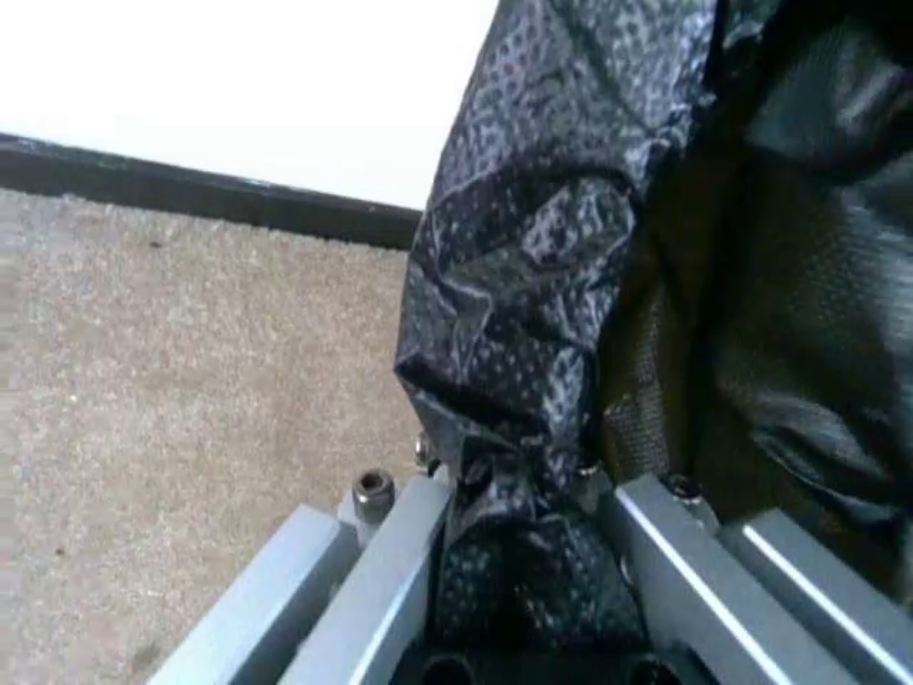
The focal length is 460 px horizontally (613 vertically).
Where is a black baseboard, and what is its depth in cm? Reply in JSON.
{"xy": [36, 167], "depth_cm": 41.0}
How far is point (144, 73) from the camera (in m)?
0.359
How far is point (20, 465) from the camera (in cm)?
36.3
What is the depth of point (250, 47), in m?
0.352
